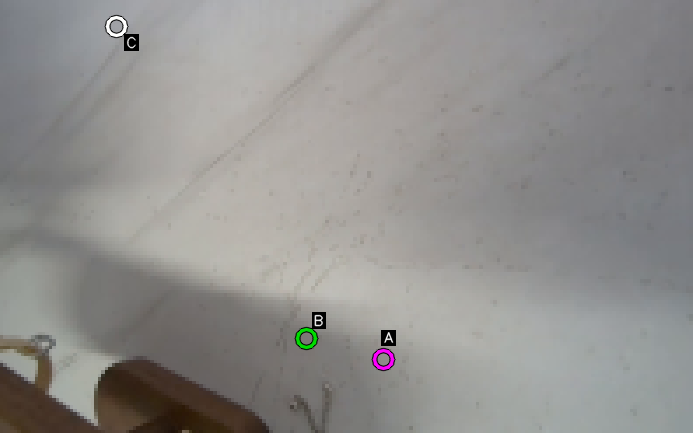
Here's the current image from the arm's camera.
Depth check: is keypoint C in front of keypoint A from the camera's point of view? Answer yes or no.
No
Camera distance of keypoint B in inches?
7.9 inches
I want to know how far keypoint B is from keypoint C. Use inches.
10.3 inches
